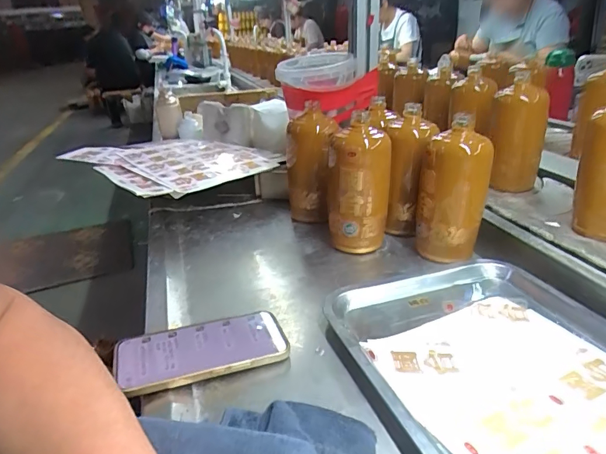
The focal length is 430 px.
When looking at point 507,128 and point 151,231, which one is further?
point 507,128

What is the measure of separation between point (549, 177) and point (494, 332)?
0.462 metres

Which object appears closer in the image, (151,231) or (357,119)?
(357,119)

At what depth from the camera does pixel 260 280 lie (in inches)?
22.13

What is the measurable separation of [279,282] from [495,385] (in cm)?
27.1

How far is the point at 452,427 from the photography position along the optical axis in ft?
1.121

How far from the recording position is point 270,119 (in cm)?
87.7

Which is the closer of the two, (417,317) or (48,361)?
(48,361)

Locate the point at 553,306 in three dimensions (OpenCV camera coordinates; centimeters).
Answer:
(28.5, 9.0, 49.3)

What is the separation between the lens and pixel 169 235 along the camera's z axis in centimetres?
68.0

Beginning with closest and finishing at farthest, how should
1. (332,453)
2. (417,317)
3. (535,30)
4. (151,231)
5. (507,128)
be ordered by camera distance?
(332,453) < (417,317) < (151,231) < (507,128) < (535,30)

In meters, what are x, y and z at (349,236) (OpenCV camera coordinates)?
(0.065, 0.013, 0.604)

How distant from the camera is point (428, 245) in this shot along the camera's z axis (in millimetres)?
591

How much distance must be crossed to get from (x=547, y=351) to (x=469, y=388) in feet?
0.332

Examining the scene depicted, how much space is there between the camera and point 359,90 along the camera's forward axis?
0.750 meters

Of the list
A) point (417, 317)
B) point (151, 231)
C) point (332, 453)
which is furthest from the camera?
point (151, 231)

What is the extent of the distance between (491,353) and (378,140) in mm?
288

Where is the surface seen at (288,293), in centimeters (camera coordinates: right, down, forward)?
(-1.8, 8.1, 53.2)

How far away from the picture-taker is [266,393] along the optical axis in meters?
0.395

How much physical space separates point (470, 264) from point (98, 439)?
461mm

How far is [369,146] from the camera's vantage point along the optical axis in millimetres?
578

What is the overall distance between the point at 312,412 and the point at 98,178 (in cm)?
256.8

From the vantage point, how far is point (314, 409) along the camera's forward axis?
1.130 ft
